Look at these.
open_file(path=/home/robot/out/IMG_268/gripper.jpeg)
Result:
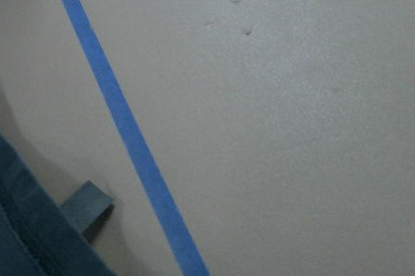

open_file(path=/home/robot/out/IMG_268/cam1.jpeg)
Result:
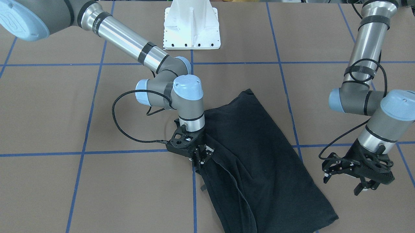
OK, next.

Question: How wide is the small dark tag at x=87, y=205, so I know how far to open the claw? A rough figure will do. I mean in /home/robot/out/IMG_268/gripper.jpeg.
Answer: 2 centimeters

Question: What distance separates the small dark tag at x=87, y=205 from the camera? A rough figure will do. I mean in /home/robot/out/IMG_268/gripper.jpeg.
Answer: 20 centimeters

